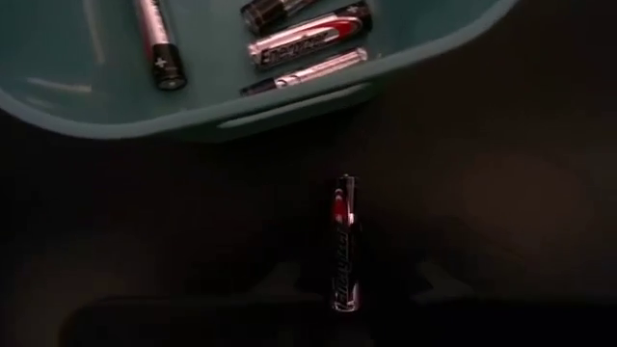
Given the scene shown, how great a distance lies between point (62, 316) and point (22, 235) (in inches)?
1.21

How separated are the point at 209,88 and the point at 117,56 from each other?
0.109ft

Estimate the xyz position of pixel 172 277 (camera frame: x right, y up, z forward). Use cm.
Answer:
(-4.8, -3.5, 10.7)

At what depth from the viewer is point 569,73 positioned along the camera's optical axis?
0.379 ft

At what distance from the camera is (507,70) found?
0.115 meters

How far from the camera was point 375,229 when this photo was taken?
0.111 metres

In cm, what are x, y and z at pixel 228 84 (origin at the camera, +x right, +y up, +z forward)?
(-2.9, 3.2, 10.8)

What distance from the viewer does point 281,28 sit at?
0.108 meters

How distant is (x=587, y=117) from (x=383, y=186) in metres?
0.082

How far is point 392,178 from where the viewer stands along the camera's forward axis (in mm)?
112

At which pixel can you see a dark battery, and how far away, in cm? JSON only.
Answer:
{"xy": [344, 236], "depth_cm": 10.1}

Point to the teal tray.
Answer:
[290, 111]

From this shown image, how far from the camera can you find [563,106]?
0.377 feet

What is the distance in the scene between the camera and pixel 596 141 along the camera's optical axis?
115 millimetres

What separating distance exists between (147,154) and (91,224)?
0.031 metres

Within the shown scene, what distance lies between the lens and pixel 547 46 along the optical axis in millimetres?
116
